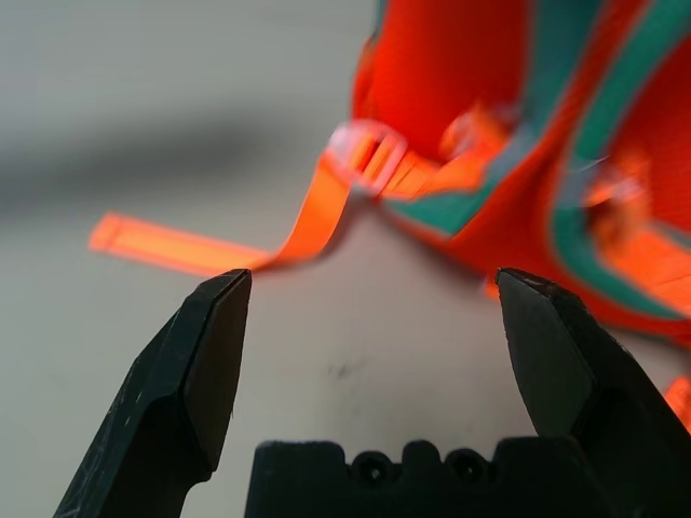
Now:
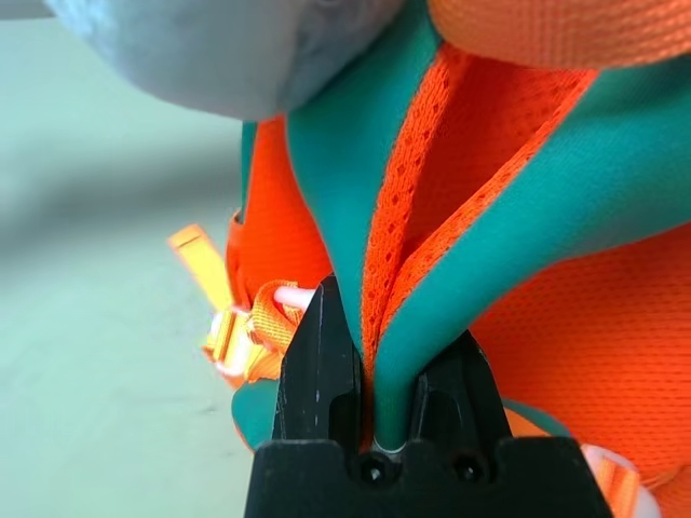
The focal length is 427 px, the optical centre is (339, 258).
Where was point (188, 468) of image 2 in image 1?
hidden
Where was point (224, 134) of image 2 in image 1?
[154, 84]
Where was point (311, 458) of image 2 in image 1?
on the gripper
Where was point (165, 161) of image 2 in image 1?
[88, 117]
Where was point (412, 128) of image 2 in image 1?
out of view
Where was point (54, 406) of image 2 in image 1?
out of view
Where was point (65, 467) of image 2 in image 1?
out of view
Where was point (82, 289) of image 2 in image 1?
out of view
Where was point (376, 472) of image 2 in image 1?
on the gripper
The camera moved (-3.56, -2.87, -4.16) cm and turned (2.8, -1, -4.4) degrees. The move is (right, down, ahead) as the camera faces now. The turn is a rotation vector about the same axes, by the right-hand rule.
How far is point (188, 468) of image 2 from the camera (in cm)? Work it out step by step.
In image 1: hidden, so can't triangulate
Depth by eye ≈ 26.1 cm
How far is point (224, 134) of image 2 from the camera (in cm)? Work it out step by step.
In image 1: (154, 84)
Lens distortion: small
Without the rotation = (154, 84) rotated by (-2.8, 1, 4.4) degrees = (179, 96)
Shift in x = 179 - 224 = -45 px
Pixels from centre = 179 - 339 = -160 px
Depth = (focal length · move right - pixels from centre · move ahead) / shift = (427 · (-3.56) - (-160) · (-4.16)) / (-45) = (-1520.12 - 665.6) / (-45) = -2185.72 / (-45) = 48.6 cm
